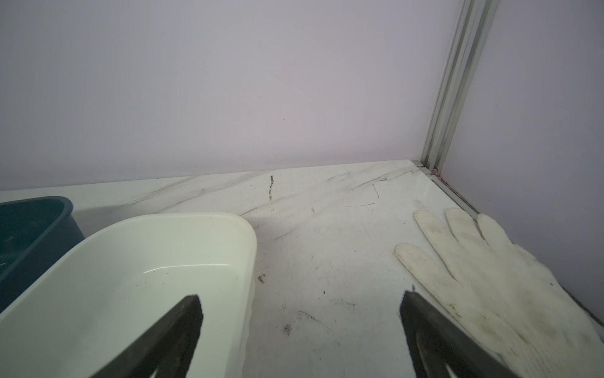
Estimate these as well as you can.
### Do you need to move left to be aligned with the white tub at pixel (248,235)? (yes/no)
Yes.

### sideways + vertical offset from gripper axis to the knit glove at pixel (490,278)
Right 20 centimetres, then down 9 centimetres.

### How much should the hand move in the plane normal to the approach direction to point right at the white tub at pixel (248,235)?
Left 4 centimetres, then down 4 centimetres.

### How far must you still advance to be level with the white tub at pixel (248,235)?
9 centimetres.

